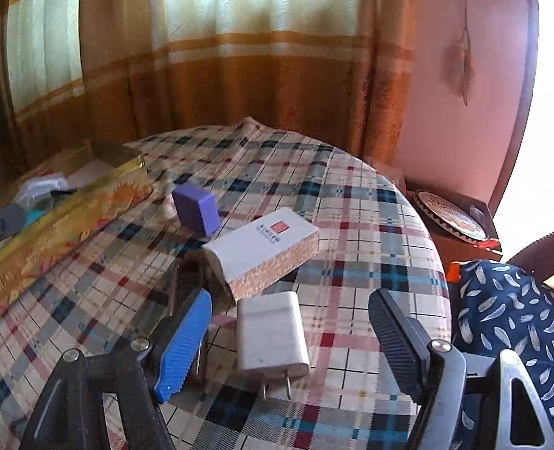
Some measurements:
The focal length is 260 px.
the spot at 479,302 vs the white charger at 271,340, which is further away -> spot at 479,302
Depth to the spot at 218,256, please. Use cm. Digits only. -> 17.2
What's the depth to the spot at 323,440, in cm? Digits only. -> 9.2
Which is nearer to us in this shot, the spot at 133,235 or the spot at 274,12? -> spot at 133,235
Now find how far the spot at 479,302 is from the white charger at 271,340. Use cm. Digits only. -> 26.3
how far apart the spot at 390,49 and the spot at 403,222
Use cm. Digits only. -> 45.9
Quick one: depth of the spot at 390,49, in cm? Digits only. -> 43.6
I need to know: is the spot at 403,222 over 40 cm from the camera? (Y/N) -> N
